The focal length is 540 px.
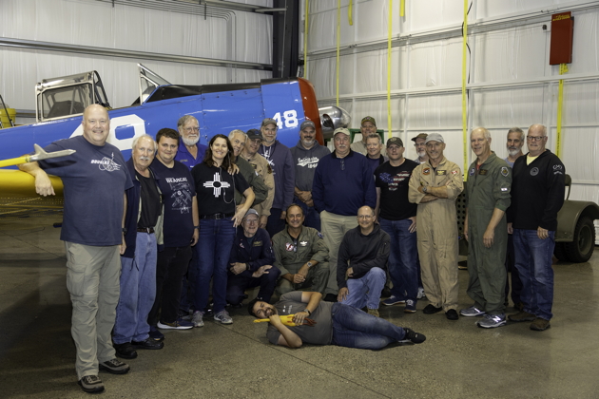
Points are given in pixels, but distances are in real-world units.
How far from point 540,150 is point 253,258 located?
2.83m

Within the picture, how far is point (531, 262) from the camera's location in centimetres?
490

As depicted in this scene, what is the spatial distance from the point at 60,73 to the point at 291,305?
483 inches

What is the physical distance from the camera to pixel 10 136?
253 inches

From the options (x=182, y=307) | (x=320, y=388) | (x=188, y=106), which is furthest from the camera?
(x=188, y=106)

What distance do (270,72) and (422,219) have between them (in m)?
12.8

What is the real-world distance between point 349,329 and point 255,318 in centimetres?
116

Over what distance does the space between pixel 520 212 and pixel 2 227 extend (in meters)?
11.2

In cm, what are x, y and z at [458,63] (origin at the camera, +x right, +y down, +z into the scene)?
(369, -316, 1244)

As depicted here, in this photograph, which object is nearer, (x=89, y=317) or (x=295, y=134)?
(x=89, y=317)

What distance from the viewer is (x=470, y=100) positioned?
12.1 metres

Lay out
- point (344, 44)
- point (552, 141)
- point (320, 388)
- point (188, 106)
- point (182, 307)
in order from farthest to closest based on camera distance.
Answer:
1. point (344, 44)
2. point (552, 141)
3. point (188, 106)
4. point (182, 307)
5. point (320, 388)

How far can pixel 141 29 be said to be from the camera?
598 inches

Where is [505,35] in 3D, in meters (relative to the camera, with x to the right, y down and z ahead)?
(4.39, -3.50, 11.45)

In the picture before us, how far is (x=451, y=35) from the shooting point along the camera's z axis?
41.4 feet

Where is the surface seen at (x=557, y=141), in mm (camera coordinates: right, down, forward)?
(4976, -1127, 10344)

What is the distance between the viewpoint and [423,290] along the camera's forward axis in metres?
5.80

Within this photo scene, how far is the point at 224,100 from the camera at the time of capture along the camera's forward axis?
6863mm

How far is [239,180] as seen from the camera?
15.9 ft

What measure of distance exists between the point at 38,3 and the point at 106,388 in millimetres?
13193

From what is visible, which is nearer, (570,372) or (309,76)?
(570,372)

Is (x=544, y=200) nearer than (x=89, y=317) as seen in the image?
No

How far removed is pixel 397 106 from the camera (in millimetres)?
13930
